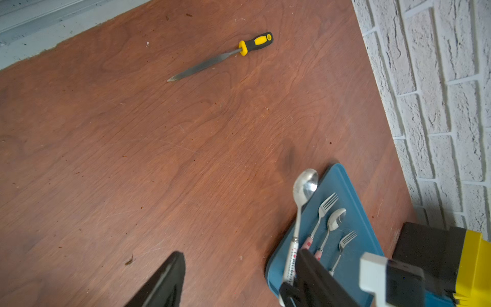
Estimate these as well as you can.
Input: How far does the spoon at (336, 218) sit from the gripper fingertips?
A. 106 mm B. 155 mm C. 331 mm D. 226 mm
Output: C.
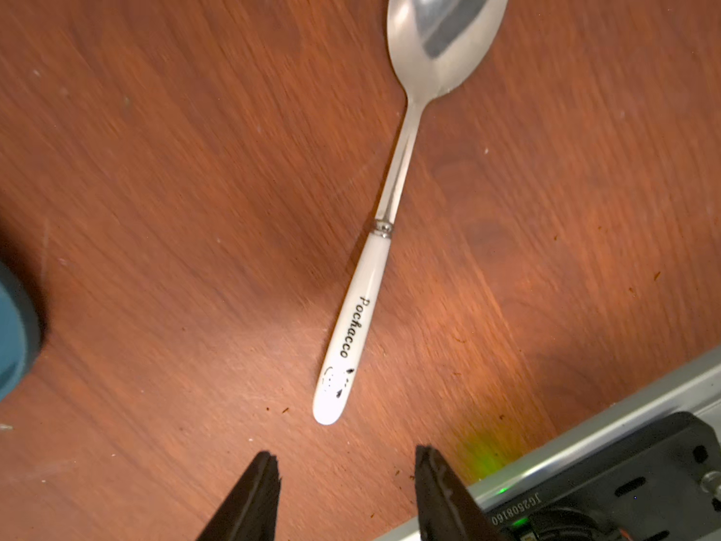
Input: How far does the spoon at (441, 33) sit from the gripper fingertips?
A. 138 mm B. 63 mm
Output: A.
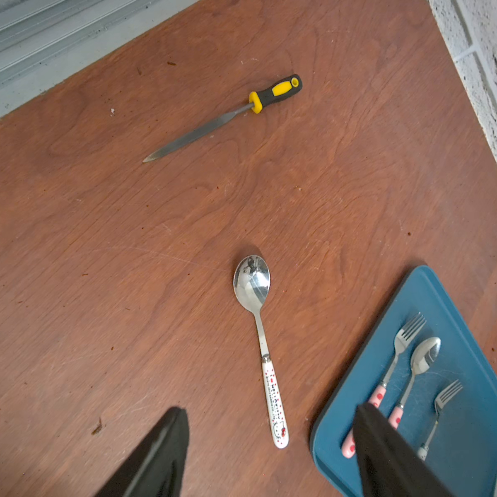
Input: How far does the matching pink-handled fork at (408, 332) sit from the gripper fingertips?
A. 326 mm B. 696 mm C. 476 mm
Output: A.
